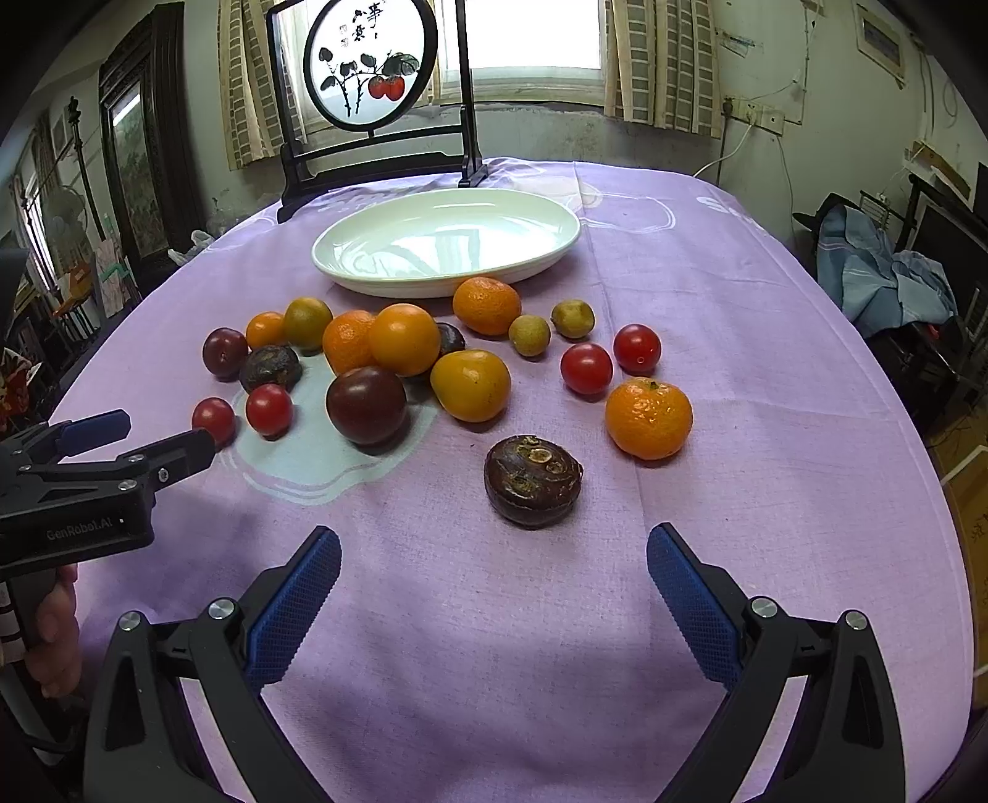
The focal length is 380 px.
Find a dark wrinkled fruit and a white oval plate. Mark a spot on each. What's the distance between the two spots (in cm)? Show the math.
Dark wrinkled fruit: at (533, 480), depth: about 14.7 cm
White oval plate: at (413, 246), depth: about 35.0 cm
Difference in the image plane: about 22.2 cm
Depth difference = 35.0 - 14.7 = 20.3 cm
Total distance = sqrt(difference in the image plane^2 + depth difference^2) = sqrt(22.2^2 + 20.3^2) = 30.1 cm
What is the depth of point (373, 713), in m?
0.104
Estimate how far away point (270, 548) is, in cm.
15.1
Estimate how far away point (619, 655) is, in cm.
11.6
